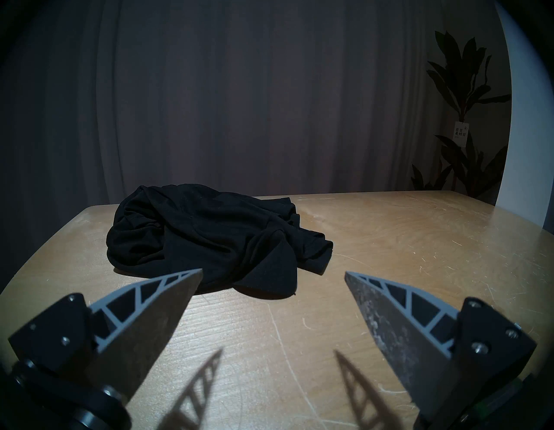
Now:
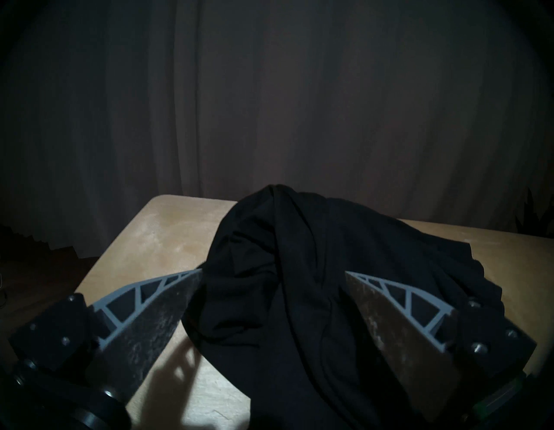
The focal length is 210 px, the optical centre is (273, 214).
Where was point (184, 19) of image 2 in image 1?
[102, 89]
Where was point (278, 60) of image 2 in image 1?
[178, 111]
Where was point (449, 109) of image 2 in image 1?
[319, 123]
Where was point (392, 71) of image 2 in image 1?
[267, 105]
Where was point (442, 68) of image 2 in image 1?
[306, 94]
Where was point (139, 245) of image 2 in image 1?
[78, 224]
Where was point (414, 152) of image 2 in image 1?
[301, 163]
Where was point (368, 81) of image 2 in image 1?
[250, 116]
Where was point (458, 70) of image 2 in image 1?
[320, 91]
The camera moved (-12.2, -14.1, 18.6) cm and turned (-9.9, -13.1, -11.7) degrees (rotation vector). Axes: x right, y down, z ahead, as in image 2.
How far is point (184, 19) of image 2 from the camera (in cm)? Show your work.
Match in image 1: (102, 89)
Lens distortion: too large to triangulate
Depth by eye ≈ 53.7 cm
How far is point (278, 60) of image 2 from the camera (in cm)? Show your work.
Match in image 1: (178, 111)
Lens distortion: too large to triangulate
Depth by eye ≈ 64.3 cm
